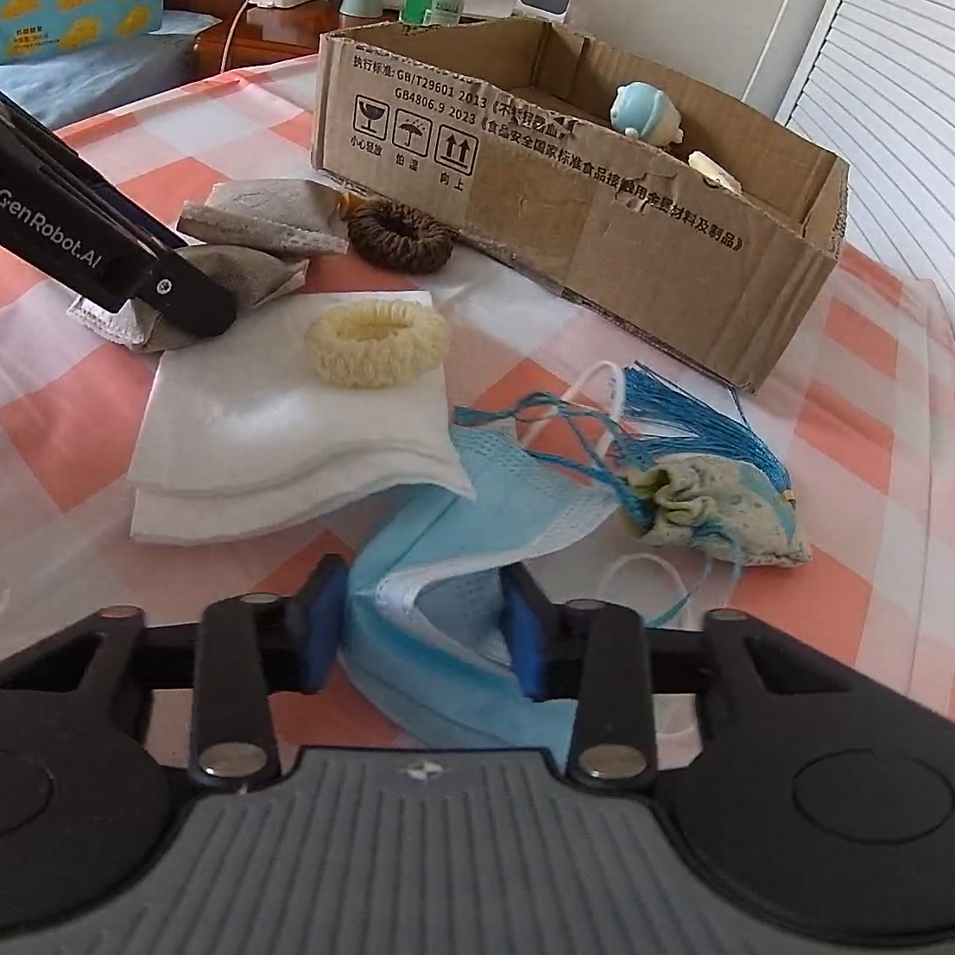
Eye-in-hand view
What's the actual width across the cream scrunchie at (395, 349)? about 1.8 inches
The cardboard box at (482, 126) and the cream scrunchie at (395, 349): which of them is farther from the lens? the cardboard box
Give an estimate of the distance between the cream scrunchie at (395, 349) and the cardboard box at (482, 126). about 4.9 inches
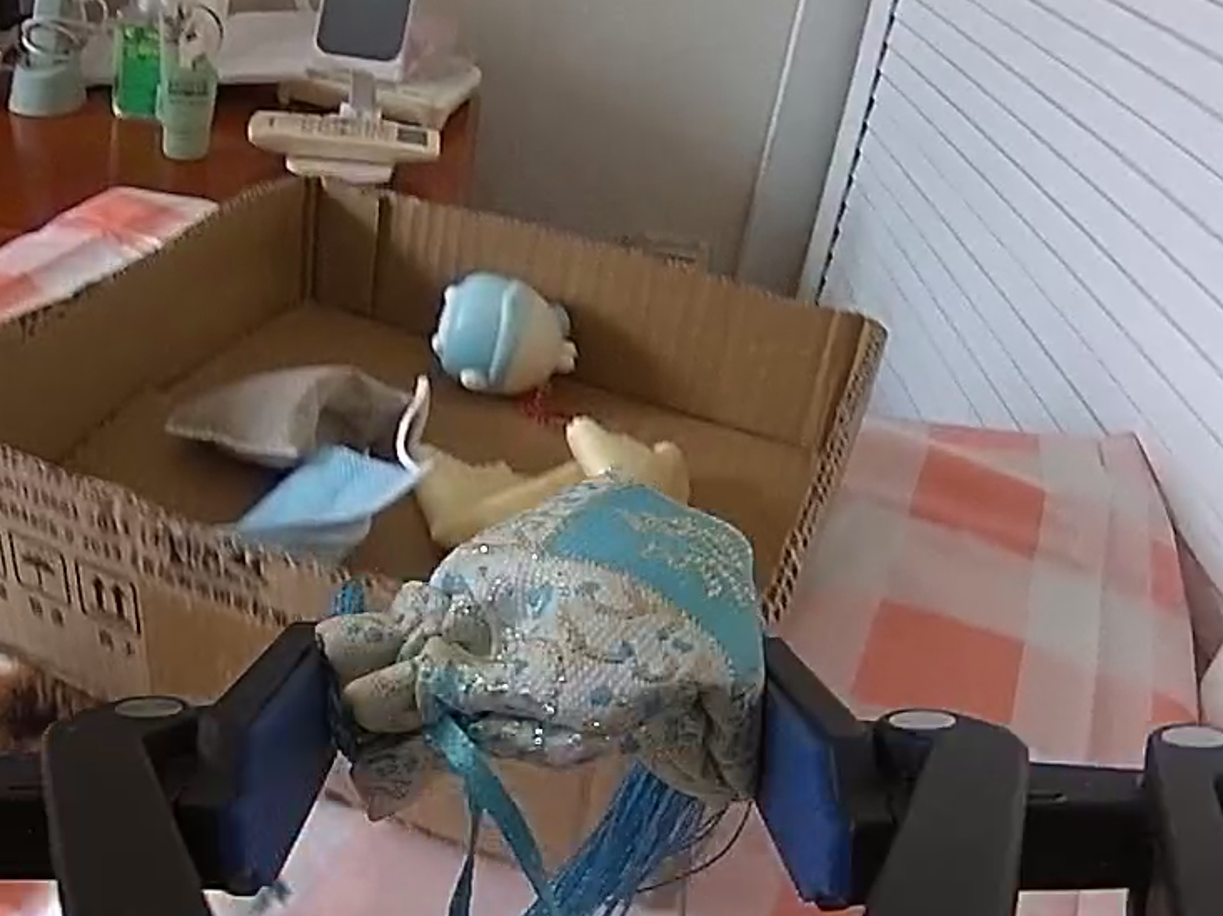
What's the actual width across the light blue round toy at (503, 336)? about 2.1 inches
